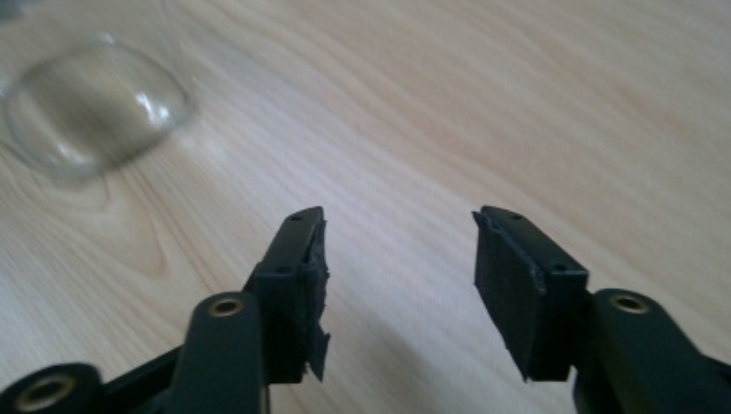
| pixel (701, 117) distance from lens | 0.22 meters |
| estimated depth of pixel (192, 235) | 0.15 meters |
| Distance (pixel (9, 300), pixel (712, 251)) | 0.27 meters |
